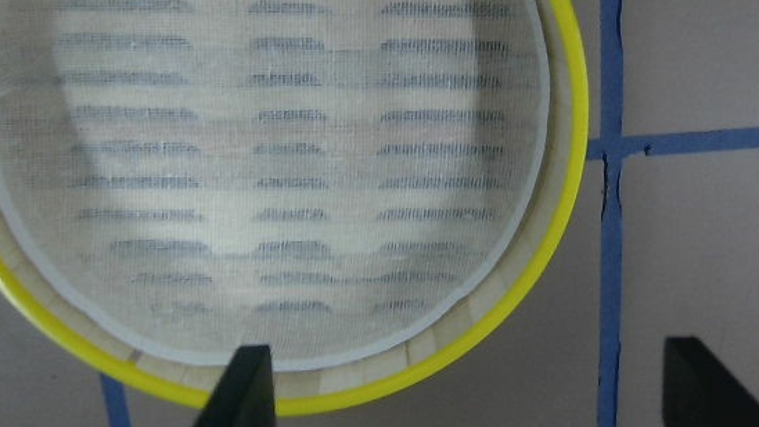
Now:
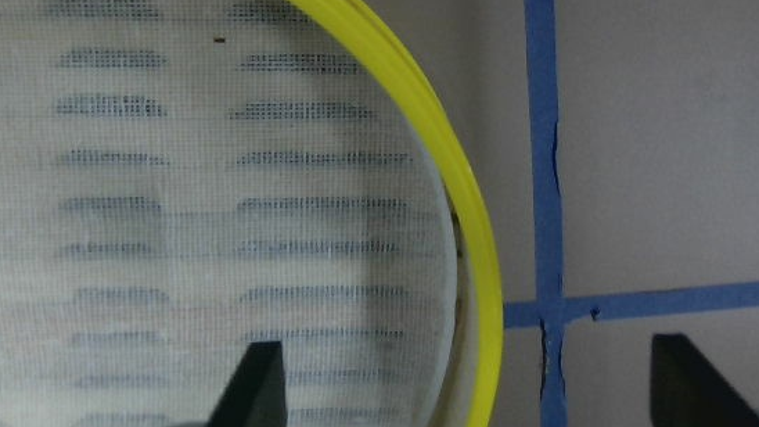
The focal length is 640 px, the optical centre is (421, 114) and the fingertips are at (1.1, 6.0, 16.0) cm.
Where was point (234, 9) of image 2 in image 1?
out of view
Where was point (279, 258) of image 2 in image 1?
[411, 87]
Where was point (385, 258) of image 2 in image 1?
[491, 88]
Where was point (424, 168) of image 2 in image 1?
[525, 15]
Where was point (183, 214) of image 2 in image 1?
[341, 51]
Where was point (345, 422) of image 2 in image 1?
[457, 217]
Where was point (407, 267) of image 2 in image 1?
[508, 95]
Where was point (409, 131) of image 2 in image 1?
out of view
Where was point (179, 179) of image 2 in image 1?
[339, 24]
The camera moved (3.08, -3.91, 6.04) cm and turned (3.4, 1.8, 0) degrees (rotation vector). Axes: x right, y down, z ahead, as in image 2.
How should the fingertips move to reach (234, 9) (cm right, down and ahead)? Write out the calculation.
Match in image 1: out of view, so can't triangulate
Depth by eye ≈ 17.6 cm
Right of the camera = (x - centre x) * depth / focal length = (234 - 421) * 17.6 / 640 = -5.1 cm
Down from the camera = (y - centre y) * depth / focal length = (9 - 114) * 17.6 / 640 = -2.9 cm
Offset = (right, down, depth) - fingertips = (-5.1, -2.9, 17.6) - (1.1, 6.0, 16.0) = (-6.2, -8.9, 1.6) cm
Between the fingers? no
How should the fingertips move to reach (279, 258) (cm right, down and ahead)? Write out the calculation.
Match in image 1: (411, 87)
Lens distortion: small
Corrected for the turn = (411, 87) rotated by (-3.4, -1.8, 0) degrees = (391, 125)
Parallax in y = 125 - 258 = -133 px
Pixels from centre = 125 - 114 = 11 px
Depth = (focal length * move down - pixels from centre * move ahead) / parallax = (640 * (-3.91) - 11 * 6.04) / (-133) = (-2502.4 - 66.44) / (-133) = -2568.84 / (-133) = 19.3 cm
Right of the camera = (x - centre x) * depth / focal length = (279 - 421) * 19.3 / 640 = -4.3 cm
Down from the camera = (y - centre y) * depth / focal length = (258 - 114) * 19.3 / 640 = 4.3 cm
Offset = (right, down, depth) - fingertips = (-4.3, 4.3, 19.3) - (1.1, 6.0, 16.0) = (-5.4, -1.7, 3.3) cm
Between the fingers? no
